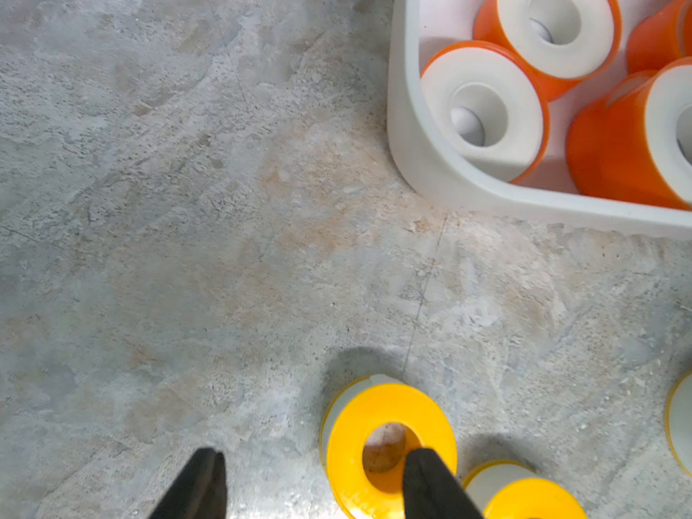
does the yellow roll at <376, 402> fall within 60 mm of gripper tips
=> no
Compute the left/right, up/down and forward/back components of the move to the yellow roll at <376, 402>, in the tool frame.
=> 28 mm to the right / 58 mm down / 69 mm forward
